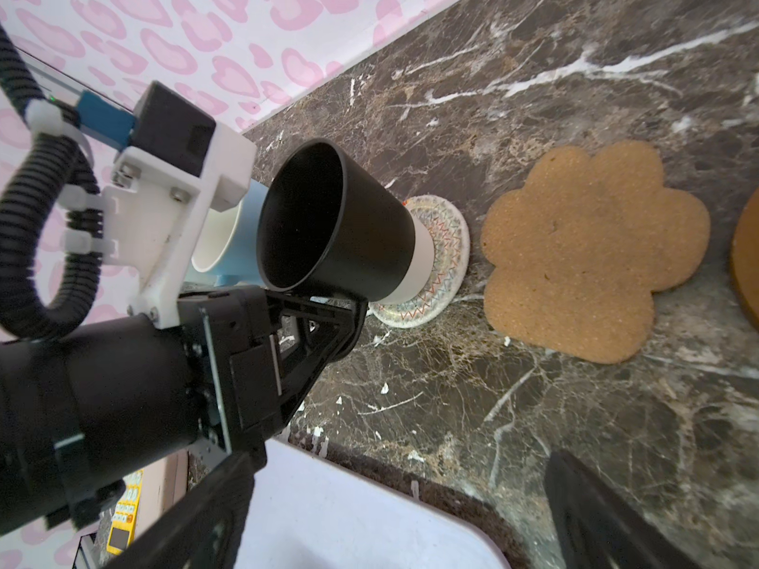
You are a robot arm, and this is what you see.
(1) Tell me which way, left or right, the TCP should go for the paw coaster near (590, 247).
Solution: right
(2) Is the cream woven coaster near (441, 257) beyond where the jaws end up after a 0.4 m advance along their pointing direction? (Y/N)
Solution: N
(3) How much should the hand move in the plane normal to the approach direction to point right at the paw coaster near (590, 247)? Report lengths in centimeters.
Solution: right by 11.4 cm and up by 2.3 cm
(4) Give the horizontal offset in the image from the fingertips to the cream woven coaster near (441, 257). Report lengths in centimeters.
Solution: right by 3.8 cm
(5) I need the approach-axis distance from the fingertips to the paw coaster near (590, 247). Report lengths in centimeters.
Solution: 11.1 cm
